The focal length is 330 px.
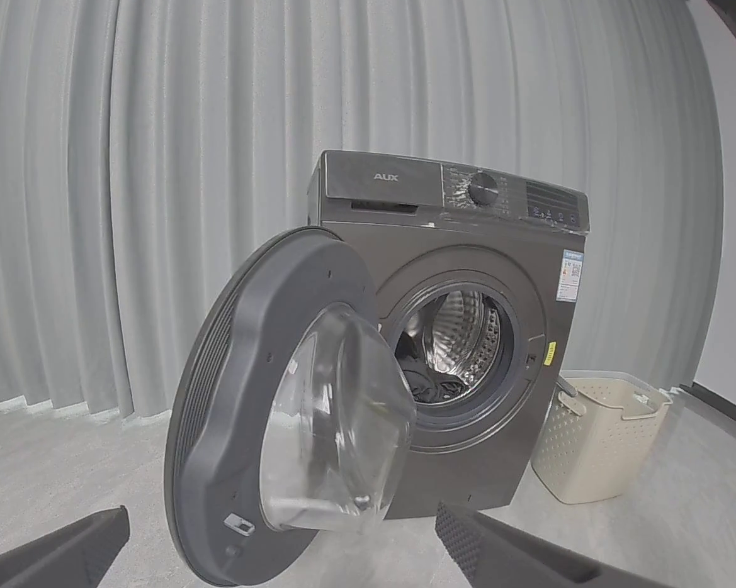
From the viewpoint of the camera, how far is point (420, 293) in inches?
25.43

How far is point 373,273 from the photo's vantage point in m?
0.61

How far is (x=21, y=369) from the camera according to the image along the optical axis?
813mm

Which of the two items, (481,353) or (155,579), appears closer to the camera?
(155,579)

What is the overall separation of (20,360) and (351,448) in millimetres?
1456

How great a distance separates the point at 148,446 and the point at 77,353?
487 millimetres

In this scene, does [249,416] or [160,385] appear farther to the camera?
[160,385]

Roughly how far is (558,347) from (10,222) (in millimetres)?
1785

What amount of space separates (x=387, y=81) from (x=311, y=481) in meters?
1.22

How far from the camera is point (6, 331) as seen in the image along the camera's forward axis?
783mm

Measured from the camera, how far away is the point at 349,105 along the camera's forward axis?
1.02 m

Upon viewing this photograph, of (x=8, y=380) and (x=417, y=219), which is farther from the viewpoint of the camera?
(x=8, y=380)

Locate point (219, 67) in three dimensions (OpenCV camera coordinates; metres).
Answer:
(-0.426, -0.763, 0.897)

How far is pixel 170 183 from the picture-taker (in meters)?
0.91

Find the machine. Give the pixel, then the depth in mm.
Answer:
(451,331), 979 mm

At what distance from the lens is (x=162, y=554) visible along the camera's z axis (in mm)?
490

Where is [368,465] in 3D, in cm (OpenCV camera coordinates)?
(0.7, 16.3, 29.3)

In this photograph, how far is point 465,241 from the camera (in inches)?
25.17
